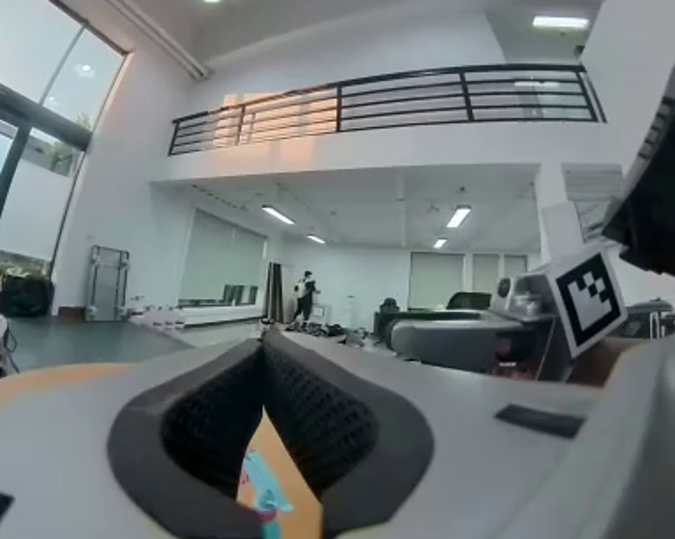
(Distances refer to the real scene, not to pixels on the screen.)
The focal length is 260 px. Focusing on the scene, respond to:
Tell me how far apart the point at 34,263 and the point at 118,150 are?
79.80 inches

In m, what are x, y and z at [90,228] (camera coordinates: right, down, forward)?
(-3.270, -0.404, 2.591)

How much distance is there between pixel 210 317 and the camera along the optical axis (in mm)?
5481

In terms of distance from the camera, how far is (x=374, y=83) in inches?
110.34

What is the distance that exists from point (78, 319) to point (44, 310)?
0.496 metres

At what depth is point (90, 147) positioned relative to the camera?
2340 millimetres

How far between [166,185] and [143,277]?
1608 mm

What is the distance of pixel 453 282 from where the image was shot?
286.10 inches

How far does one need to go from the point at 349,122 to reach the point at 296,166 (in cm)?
85.6

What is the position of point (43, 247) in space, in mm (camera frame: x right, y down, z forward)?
(-3688, -52, 2129)

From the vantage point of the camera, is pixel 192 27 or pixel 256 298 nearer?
pixel 192 27

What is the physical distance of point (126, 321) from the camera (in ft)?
10.689

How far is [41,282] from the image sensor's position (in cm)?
196.1

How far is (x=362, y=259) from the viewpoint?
7426 millimetres

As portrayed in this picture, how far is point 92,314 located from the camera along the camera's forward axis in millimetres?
2666

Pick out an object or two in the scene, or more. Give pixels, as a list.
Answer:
- spray bottle (265, 502)

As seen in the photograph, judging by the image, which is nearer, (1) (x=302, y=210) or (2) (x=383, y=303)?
(1) (x=302, y=210)

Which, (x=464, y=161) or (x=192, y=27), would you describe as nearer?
(x=464, y=161)
